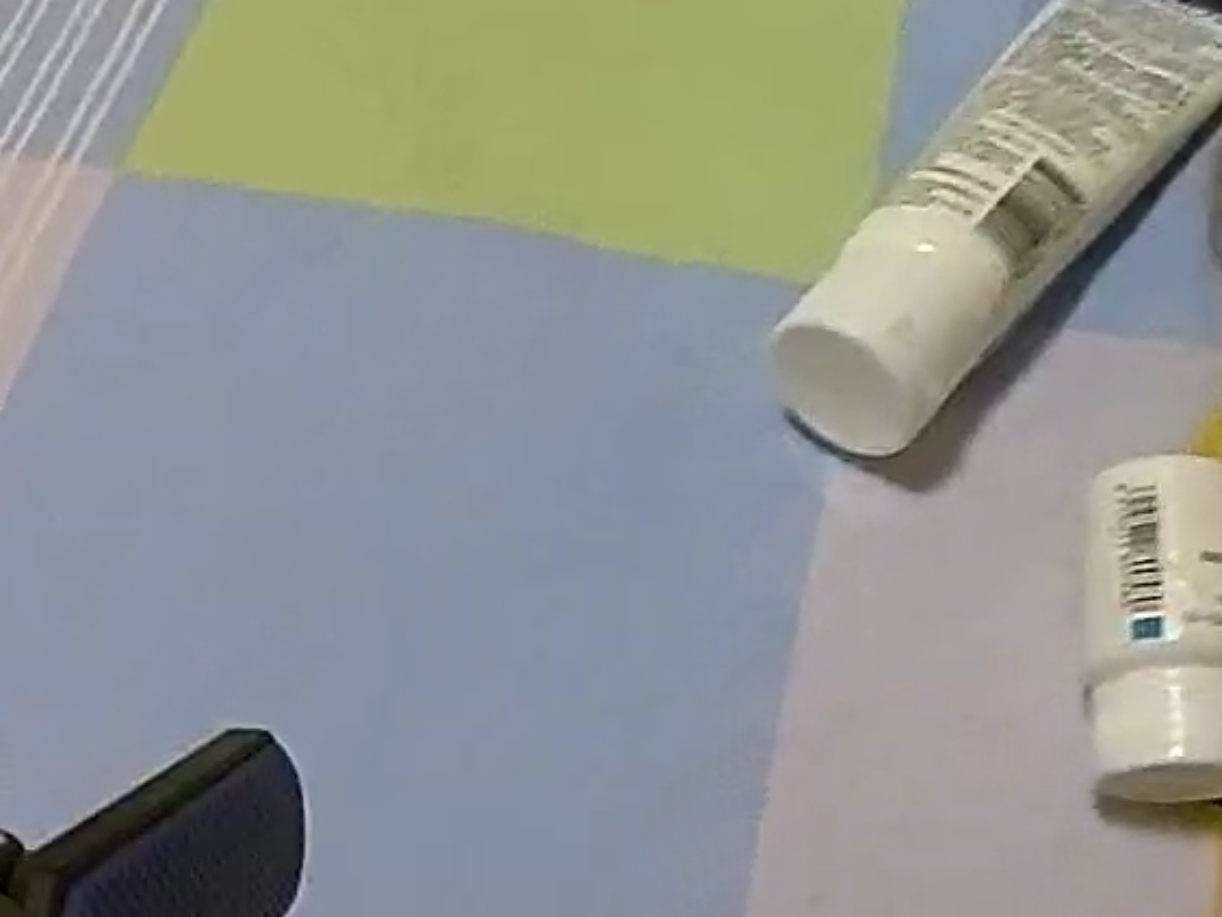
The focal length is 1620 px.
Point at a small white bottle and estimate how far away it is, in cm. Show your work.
Position in the image: (1173, 540)
Edges: (1174, 456), (1174, 801)
Span in the image = 801 - 456 = 345 px
Actual span ≈ 5.0 cm
Depth = focal length · actual span / span in the image = 1620 · 5.0 / 345 = 23.5 cm
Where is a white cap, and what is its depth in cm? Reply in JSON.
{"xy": [1173, 727], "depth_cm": 21.7}
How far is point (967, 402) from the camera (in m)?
0.273
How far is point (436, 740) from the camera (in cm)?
23.5
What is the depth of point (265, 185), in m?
0.293
